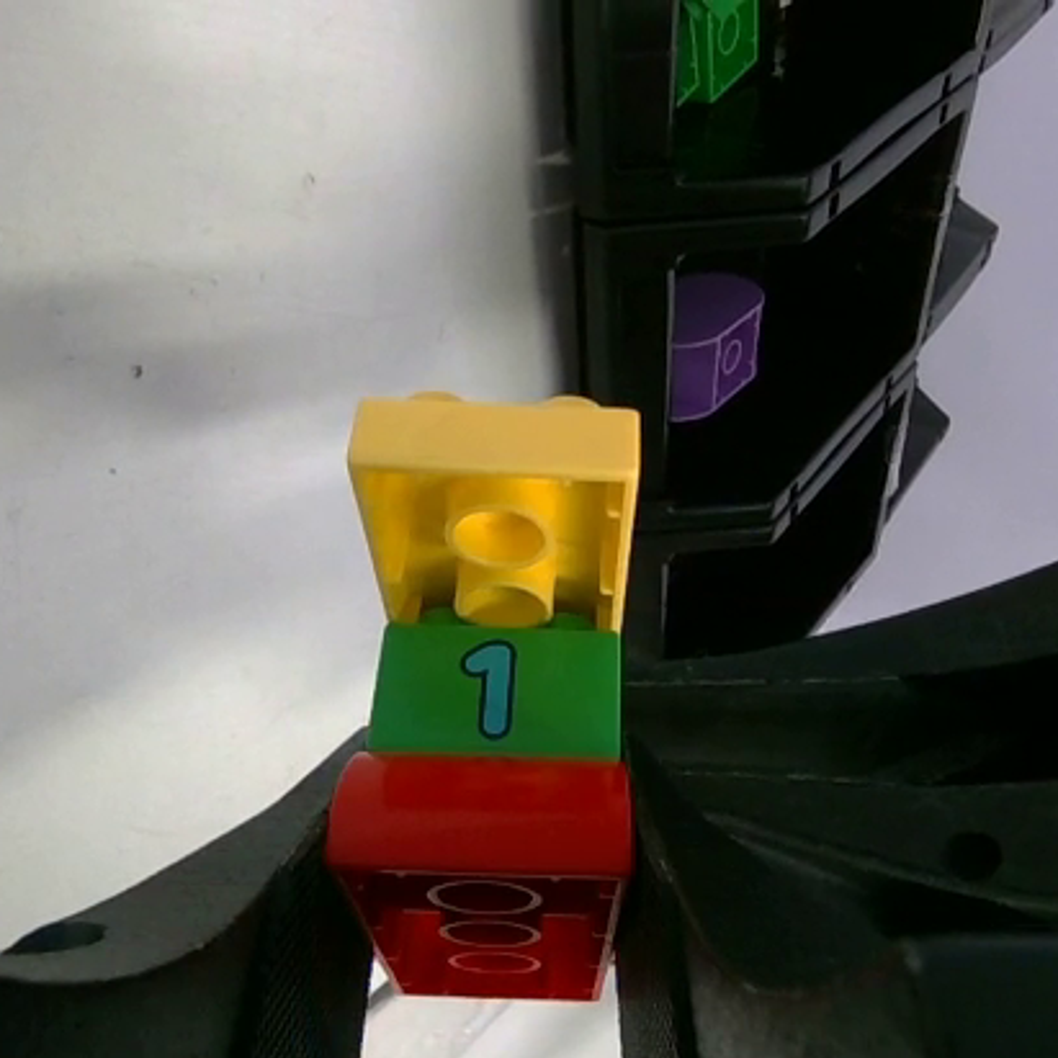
Which one's further back, the purple lego at pixel (x=719, y=307) or the green brick at pixel (x=467, y=688)?
A. the purple lego
B. the green brick
A
Estimate the physical length of the green brick at pixel (x=467, y=688) from the picture.
A. 3.0 centimetres
B. 6.2 centimetres
A
